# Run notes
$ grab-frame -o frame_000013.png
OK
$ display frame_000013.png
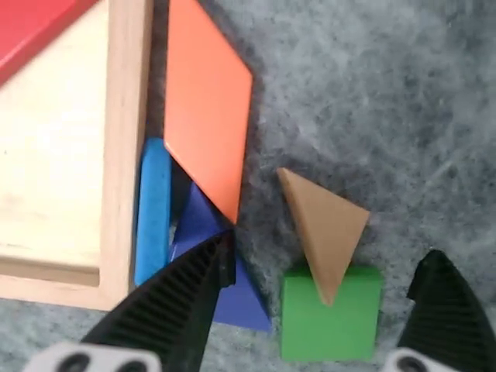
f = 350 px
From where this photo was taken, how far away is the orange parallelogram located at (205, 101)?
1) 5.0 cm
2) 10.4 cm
2
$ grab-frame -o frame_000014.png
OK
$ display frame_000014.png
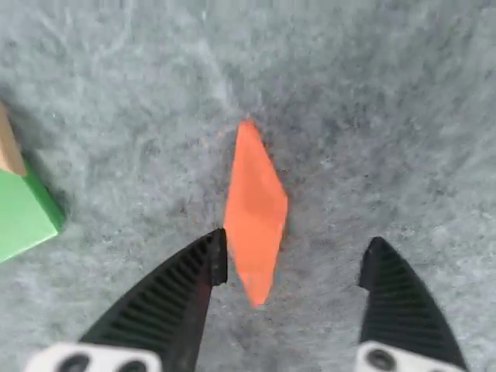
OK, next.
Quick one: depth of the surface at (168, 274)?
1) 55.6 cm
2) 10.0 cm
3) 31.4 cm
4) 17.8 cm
2
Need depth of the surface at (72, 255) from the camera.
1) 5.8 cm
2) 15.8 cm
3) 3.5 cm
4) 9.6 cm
2
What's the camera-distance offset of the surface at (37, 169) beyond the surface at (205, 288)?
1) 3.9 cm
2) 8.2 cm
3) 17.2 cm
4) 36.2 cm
1
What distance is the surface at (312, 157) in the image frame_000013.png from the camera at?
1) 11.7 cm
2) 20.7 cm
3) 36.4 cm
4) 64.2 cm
1
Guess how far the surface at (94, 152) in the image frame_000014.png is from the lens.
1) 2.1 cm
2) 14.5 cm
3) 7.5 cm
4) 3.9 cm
2
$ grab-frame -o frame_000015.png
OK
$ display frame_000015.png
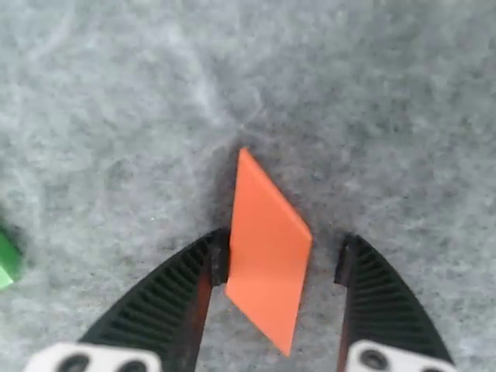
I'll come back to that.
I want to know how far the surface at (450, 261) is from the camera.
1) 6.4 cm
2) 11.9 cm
2
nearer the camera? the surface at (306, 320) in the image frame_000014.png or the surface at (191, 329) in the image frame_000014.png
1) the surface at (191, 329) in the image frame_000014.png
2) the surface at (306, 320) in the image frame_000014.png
1
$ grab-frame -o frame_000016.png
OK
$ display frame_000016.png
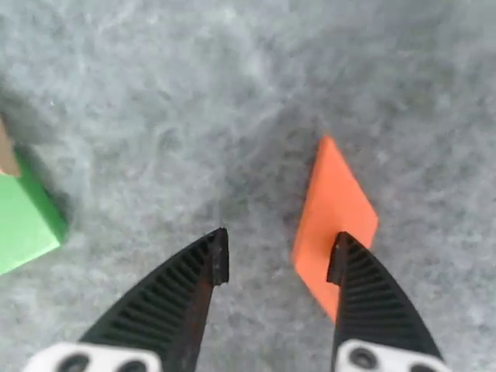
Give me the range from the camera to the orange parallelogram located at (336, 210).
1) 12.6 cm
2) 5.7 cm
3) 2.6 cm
1
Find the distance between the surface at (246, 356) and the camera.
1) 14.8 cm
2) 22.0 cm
1
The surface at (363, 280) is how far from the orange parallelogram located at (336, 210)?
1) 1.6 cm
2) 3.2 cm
2
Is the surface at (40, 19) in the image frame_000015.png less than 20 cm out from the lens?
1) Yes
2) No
1
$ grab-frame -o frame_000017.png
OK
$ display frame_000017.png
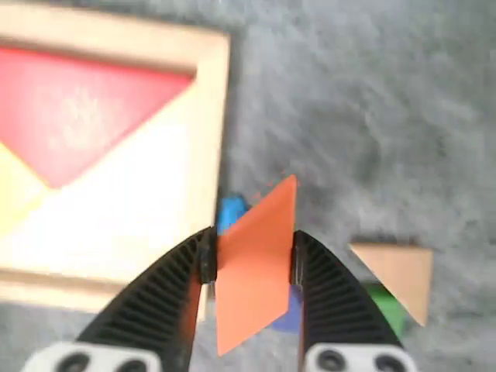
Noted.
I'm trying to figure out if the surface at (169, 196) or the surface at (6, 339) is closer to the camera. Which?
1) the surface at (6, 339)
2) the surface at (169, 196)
2
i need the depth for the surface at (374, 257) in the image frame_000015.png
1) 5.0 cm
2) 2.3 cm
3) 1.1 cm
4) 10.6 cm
4
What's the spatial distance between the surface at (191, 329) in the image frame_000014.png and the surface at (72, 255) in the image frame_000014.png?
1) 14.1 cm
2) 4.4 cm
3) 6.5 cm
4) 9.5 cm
4
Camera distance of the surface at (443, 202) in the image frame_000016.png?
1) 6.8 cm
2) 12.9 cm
2
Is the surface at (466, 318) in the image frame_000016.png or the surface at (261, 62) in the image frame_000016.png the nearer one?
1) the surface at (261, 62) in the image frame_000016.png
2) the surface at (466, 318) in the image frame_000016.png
1
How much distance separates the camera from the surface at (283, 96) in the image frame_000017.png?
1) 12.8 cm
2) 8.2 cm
1
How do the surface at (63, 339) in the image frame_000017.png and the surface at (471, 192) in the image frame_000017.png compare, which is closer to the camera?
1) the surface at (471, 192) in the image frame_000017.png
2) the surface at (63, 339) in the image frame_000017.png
1
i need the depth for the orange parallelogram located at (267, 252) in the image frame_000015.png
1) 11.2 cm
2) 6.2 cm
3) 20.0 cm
1
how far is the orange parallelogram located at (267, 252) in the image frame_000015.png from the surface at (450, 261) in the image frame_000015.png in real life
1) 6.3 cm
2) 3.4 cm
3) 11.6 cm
1
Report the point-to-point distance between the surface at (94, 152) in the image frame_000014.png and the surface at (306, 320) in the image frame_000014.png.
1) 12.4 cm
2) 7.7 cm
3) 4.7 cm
1
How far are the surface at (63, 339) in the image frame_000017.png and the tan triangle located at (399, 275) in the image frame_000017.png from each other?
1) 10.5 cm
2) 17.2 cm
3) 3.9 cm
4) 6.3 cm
2
